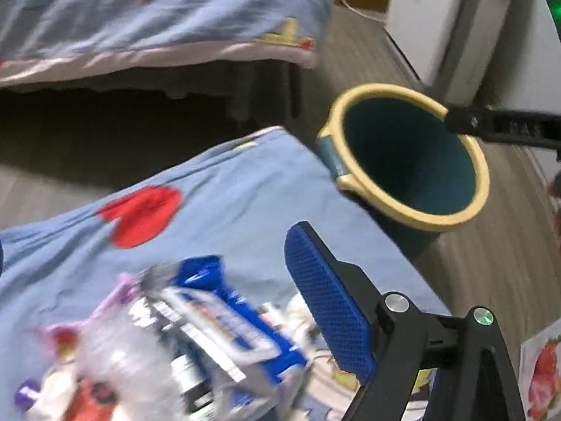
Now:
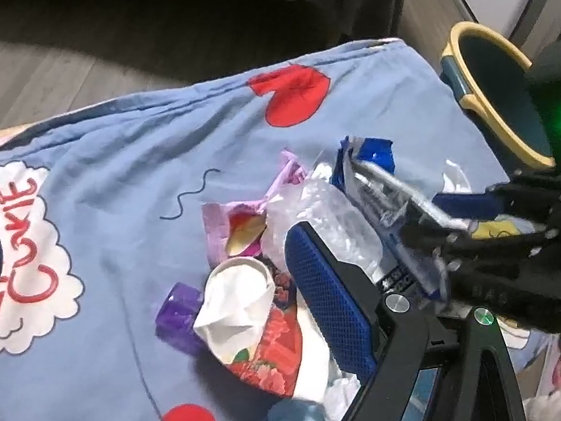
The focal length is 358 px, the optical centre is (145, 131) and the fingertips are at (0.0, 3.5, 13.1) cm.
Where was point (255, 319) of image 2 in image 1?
[55, 411]
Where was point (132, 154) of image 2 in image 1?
[3, 280]
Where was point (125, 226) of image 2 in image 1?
out of view
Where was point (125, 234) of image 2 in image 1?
out of view
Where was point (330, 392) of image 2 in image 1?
out of view
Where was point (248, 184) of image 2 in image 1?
[94, 300]
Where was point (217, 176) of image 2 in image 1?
[70, 295]
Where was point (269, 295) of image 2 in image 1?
[67, 394]
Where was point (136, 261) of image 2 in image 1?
[6, 362]
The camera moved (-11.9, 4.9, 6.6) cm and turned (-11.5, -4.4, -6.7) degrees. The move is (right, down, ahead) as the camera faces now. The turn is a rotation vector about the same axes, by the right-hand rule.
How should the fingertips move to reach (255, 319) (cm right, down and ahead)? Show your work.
Match in image 1: (55, 411)
Lens distortion: too large to triangulate
Depth ≈ 15.3 cm
Right of the camera ≈ 5.4 cm
Down from the camera ≈ 9.3 cm
From the fingertips = (right, down, depth) - fingertips = (5.4, 9.3, 15.3) - (0.0, 3.5, 13.1) = (5.4, 5.8, 2.2) cm
Between the fingers? no
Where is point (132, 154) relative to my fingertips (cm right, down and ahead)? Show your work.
Match in image 1: (3, 280)
Lens distortion: too large to triangulate
Depth ≈ 28.1 cm
Right of the camera = (x - centre x) · depth / focal length = (132 - 145) · 28.1 / 358 = -1.0 cm
Down from the camera = (y - centre y) · depth / focal length = (154 - 131) · 28.1 / 358 = 1.8 cm
From the fingertips = (right, down, depth) - fingertips = (-1.0, 1.8, 28.1) - (0.0, 3.5, 13.1) = (-1.0, -1.7, 15.0) cm
Between the fingers? no
